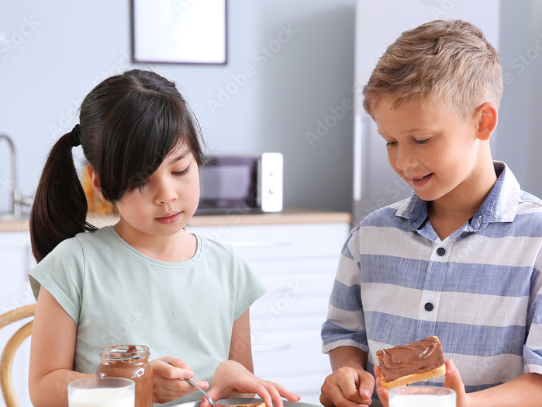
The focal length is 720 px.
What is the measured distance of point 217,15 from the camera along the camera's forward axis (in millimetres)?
3455

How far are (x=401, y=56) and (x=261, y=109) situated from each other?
96.5 inches

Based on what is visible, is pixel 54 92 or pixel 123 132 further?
pixel 54 92

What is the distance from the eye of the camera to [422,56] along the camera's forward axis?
1090 millimetres

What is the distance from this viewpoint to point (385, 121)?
1.09 meters

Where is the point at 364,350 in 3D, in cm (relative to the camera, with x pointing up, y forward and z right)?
(-26, 126, 17)

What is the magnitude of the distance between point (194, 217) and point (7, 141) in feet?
3.20

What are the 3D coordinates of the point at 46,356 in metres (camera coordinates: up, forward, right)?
(-0.23, 1.11, -0.34)

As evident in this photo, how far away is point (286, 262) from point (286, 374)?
1.60 feet

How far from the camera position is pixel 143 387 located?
34.5 inches

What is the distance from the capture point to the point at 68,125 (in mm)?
3311

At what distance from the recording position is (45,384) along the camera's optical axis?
108cm

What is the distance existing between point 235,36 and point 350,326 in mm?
2462

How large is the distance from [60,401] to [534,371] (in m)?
0.69

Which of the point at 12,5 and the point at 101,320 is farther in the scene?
the point at 12,5

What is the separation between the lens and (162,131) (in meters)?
1.15

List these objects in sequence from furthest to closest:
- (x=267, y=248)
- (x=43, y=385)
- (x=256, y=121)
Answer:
(x=256, y=121), (x=267, y=248), (x=43, y=385)

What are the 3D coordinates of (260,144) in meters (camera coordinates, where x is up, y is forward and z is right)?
(0.29, 3.56, -0.05)

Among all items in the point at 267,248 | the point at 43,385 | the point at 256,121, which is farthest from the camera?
the point at 256,121

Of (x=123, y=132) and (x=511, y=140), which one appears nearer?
(x=123, y=132)

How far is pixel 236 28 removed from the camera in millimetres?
3494

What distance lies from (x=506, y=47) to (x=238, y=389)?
10.5 ft

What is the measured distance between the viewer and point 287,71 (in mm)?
3549
